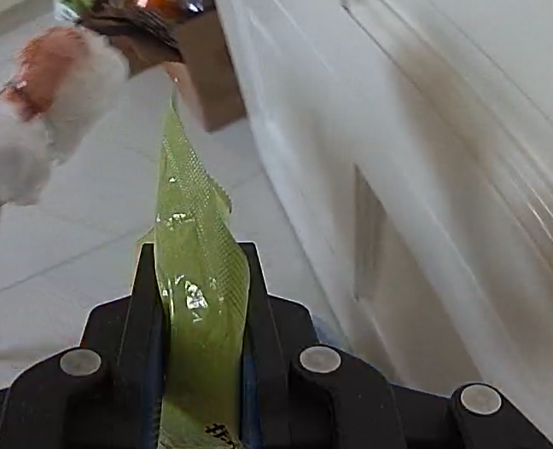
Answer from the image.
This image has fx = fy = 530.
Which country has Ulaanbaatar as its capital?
Mongolia

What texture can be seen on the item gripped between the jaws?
It has a fine mesh-like or dimpled texture with shiny spots.

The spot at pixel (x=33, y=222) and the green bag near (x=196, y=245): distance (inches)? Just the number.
45.6

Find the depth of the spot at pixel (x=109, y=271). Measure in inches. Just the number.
41.0

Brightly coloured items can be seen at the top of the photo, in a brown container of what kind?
Box

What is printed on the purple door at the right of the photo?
The door is white, not purple

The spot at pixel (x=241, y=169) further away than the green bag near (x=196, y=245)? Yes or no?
Yes

